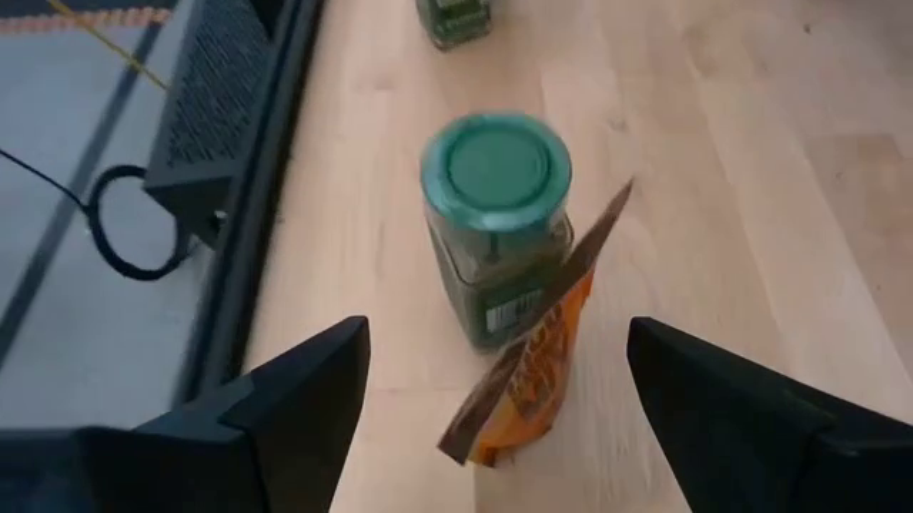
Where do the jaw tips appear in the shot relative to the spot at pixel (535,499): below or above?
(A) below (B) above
(B) above
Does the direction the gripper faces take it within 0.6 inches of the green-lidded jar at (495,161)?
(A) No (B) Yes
(A) No
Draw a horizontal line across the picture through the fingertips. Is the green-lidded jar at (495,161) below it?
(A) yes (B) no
(B) no
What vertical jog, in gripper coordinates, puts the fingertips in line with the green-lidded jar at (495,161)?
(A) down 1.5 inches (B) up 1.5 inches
(B) up 1.5 inches
